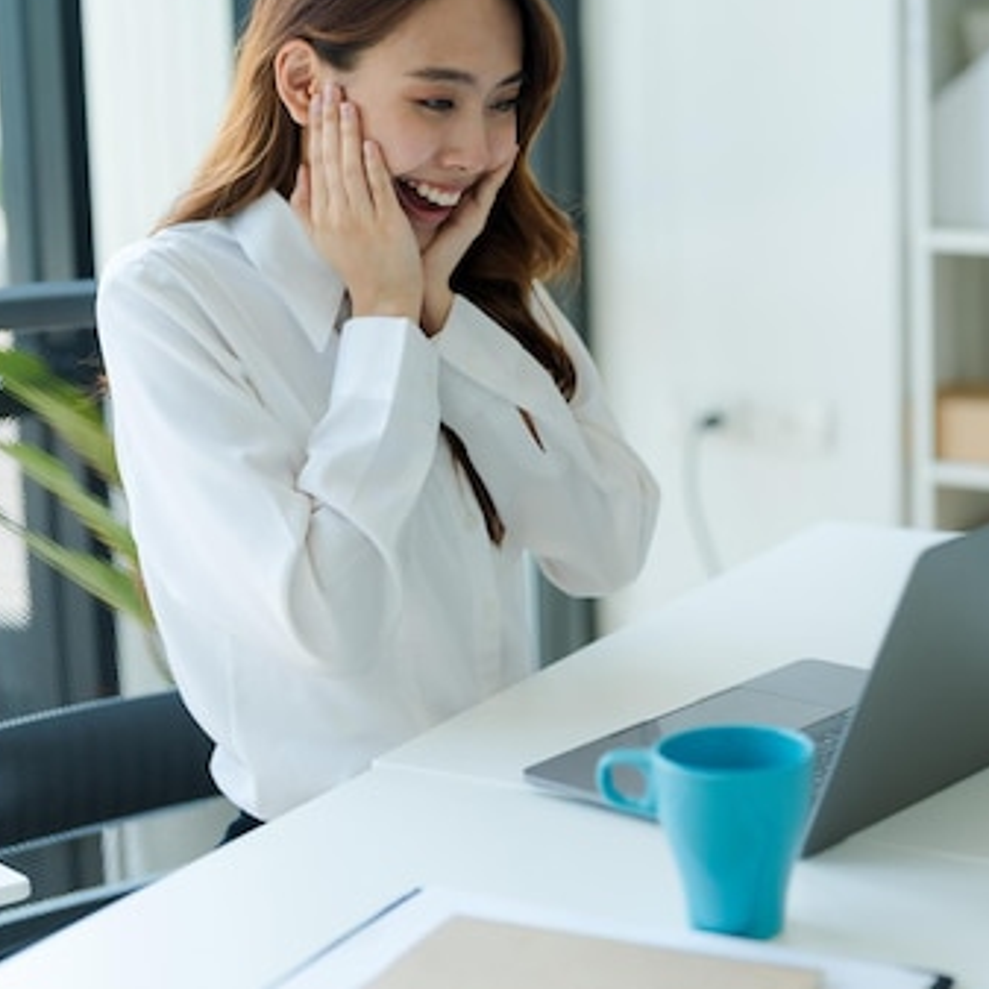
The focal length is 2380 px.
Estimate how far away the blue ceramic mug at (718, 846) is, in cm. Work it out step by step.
Edge pixels: (595, 782), (814, 782)
True size ≈ 11.2 cm
Size in the image = 814 - 595 = 219 px
Depth = focal length × true size / size in the image = 2380 × 11.2 / 219 = 121.7 cm
